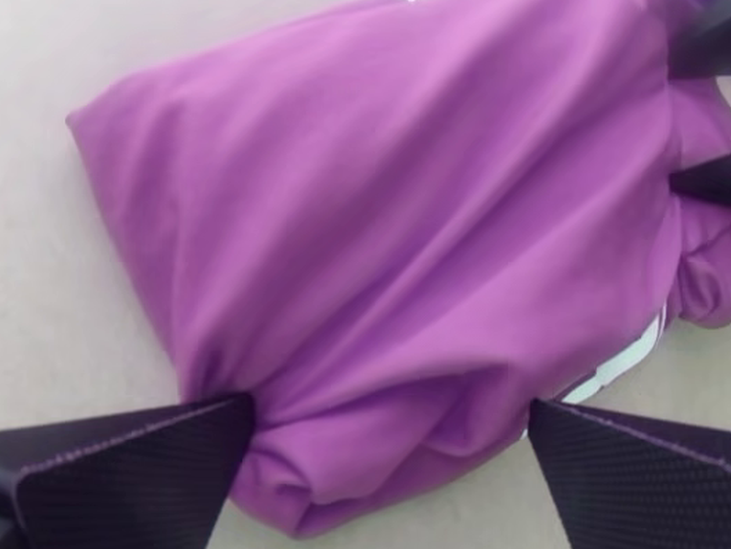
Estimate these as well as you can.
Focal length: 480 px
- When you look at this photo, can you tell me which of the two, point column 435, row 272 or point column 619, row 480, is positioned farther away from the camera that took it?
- point column 435, row 272
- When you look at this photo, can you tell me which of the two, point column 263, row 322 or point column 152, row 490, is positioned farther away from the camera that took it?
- point column 263, row 322
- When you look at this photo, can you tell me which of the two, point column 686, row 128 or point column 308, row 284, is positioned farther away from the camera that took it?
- point column 686, row 128
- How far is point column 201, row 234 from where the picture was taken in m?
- 0.103 m
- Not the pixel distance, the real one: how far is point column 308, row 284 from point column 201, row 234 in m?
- 0.027 m
